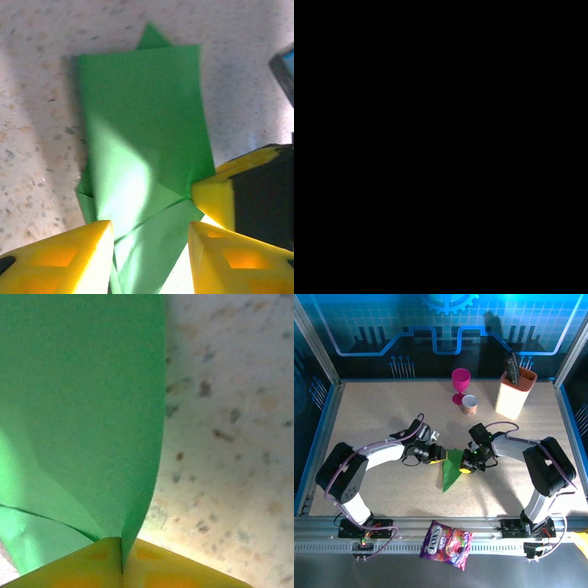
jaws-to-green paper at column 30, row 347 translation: 0.022 meters to the left, 0.054 meters up, 0.012 meters forward
